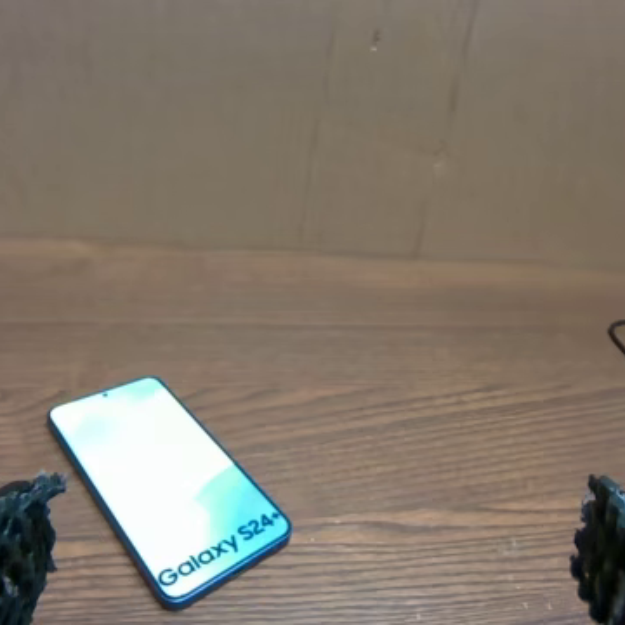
Query: open gripper how much for the phone at (200, 523) (inches)?
Result: 3 in.
Query: Camera distance of the phone at (200, 523) (inches)?
Result: 11 in.
